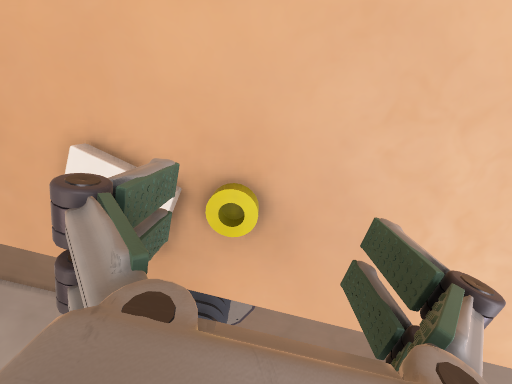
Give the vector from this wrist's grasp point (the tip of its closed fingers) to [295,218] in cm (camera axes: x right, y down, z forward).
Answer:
(3.3, 0.4, 8.5)

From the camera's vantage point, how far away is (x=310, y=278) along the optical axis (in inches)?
9.27

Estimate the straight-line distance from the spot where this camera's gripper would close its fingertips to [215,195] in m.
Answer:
0.08

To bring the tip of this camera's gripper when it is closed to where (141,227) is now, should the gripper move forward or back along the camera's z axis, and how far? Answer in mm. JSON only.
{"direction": "back", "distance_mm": 24}

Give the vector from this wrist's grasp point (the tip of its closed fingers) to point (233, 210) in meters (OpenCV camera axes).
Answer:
(-0.028, -0.004, 0.079)

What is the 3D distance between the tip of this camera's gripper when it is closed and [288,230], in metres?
0.10

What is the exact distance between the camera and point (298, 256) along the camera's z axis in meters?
0.23

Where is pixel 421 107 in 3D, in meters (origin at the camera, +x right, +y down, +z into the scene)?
(0.135, -0.069, 0.174)

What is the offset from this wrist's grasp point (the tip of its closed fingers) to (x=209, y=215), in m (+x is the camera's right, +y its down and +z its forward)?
(-0.049, 0.000, 0.067)

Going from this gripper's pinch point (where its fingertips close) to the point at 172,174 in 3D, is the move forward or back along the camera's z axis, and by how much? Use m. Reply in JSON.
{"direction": "back", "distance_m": 0.019}

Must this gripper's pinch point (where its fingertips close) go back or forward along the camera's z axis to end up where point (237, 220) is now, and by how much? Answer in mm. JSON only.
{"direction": "forward", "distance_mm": 79}

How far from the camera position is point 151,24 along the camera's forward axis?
0.16 meters

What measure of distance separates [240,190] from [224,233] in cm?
4.5

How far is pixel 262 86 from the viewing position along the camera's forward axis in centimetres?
17.3

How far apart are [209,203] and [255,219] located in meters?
0.04

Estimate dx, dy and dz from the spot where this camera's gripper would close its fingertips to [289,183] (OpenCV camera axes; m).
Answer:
(0.025, -0.030, 0.073)

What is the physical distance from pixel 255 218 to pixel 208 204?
4.4 cm

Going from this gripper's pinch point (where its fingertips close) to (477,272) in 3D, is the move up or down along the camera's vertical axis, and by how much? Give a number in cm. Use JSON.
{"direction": "down", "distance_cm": 6.3}

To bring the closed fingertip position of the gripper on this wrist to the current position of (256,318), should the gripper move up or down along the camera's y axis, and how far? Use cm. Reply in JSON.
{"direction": "down", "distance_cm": 80.9}

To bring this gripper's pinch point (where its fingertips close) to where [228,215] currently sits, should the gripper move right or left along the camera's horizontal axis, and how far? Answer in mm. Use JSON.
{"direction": "left", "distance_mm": 33}
